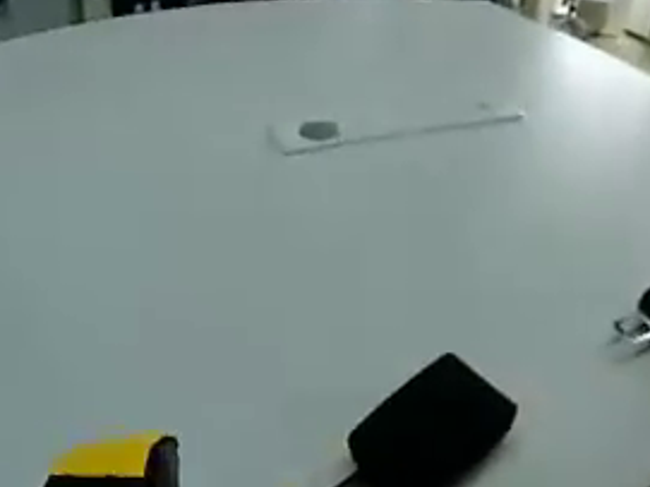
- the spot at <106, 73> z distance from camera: 0.611 m.
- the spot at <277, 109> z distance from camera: 0.536 m.
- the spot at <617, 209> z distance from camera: 0.410 m.
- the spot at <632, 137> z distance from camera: 0.532 m.
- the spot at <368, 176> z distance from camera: 0.435 m.
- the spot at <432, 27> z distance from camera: 0.833 m.
